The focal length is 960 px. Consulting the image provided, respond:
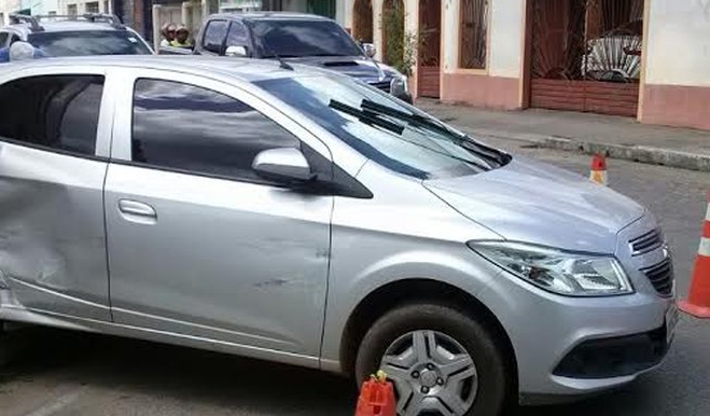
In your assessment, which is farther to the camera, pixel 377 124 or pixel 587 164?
pixel 587 164

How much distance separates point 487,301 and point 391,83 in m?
9.24

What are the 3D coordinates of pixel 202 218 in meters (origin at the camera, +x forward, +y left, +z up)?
(4.20, 0.67, -0.04)

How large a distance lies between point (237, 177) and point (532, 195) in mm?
1288

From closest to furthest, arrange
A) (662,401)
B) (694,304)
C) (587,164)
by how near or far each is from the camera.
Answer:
(662,401), (694,304), (587,164)

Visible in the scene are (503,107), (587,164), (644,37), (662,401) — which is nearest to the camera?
(662,401)

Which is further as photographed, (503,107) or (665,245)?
(503,107)

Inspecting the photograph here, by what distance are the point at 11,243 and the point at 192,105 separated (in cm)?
116

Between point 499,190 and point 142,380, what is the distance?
2.04 metres

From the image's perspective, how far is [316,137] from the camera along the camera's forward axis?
4185 mm

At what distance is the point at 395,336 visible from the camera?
3954 mm

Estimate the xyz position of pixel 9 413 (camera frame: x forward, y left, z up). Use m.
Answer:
(4.47, 1.62, -0.96)

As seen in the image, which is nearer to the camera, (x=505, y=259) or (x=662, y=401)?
(x=505, y=259)

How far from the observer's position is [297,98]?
446cm

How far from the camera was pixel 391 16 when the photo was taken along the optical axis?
2333 centimetres

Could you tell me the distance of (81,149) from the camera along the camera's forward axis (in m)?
4.58

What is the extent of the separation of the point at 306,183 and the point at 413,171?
0.48m

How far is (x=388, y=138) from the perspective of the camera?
4511 mm

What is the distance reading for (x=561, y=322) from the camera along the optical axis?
12.4 ft

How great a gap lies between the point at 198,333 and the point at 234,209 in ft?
2.01

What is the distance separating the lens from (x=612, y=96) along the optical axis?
1731 centimetres

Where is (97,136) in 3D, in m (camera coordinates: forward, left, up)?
(4.54, 1.23, 0.34)

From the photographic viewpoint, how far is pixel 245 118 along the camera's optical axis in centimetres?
435
